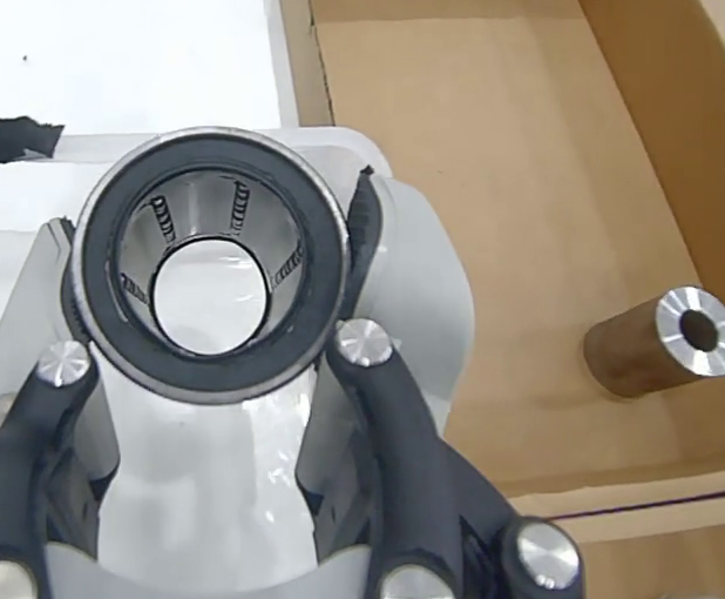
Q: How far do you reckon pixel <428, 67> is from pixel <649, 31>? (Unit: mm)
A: 128 mm
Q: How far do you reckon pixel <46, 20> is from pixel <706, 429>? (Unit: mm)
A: 419 mm
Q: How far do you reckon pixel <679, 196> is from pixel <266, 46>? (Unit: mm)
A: 249 mm
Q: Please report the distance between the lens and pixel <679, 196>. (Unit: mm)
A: 339 mm
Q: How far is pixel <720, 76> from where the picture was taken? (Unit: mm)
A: 309 mm
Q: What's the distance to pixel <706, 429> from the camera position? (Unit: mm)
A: 310 mm
